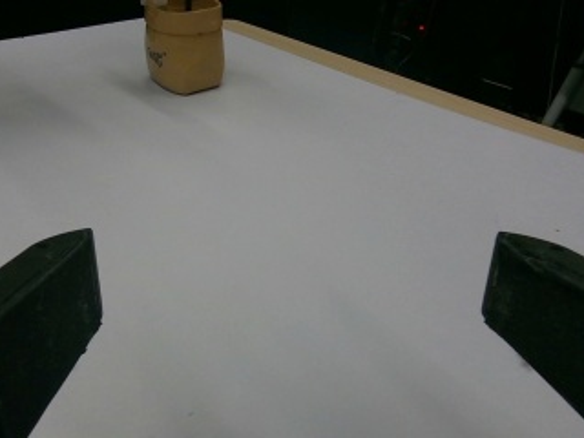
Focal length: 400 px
- What is the true 3D distance from pixel <132, 349> to the holder at <185, 44> (centimetres)?
- ~28.3 centimetres
- How far does pixel <24, 216> sit from pixel <347, 278> (centimetres)?
- ~20.0 centimetres
- Is pixel <521, 250> further away from the camera than the holder at <185, 44>? Reply YES or NO.
- NO
- I'm checking: pixel <125, 354> further than 9.8 centimetres from the camera? Reply YES or NO.
- YES
- How much farther into the scene does pixel <24, 216> lie than pixel <132, 349> (centimetres)?
- ~5.8 centimetres
- Say the depth of pixel <347, 278>. (in centimetres)
- ~22.1 centimetres
- Pixel <165, 75> is less than 70 centimetres from camera, true? Reply YES or NO.
- YES
- Depth estimate for pixel <150, 314>, please. (in centimetres)
- ~18.9 centimetres
